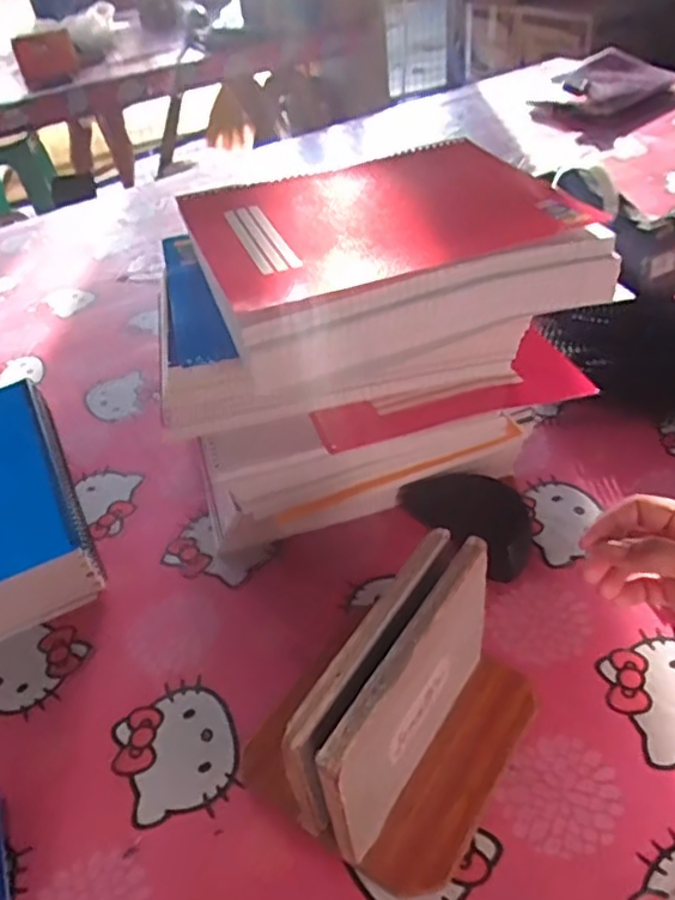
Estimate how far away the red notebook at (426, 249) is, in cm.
50.1
